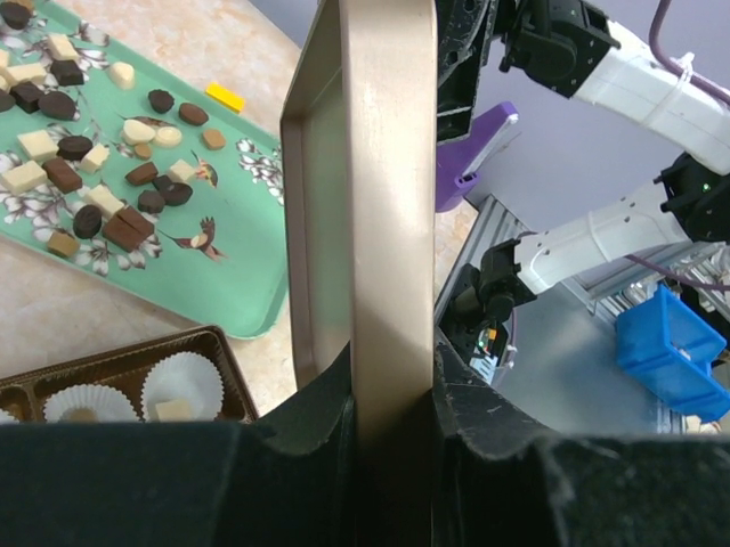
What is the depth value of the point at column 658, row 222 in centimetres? 51 cm from the camera.
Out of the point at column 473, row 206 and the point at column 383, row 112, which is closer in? The point at column 383, row 112, I think.
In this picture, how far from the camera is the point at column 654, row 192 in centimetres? 52 cm from the camera.
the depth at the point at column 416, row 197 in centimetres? I'd estimate 9 cm.
